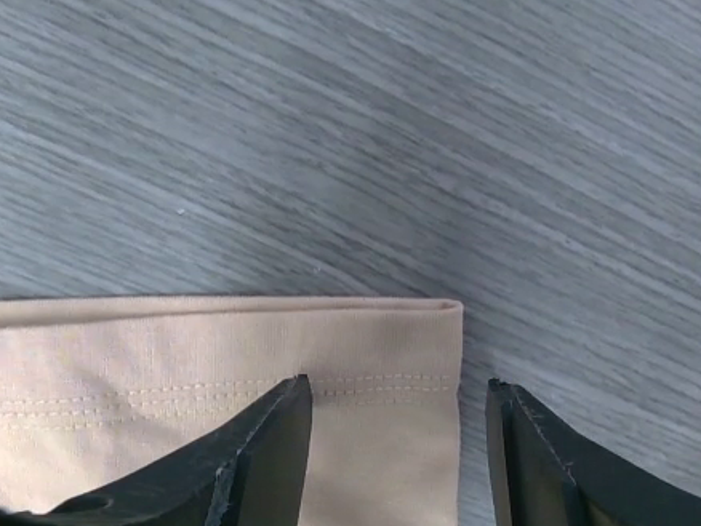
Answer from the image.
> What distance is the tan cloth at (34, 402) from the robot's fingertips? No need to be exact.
Approx. 0.09 m
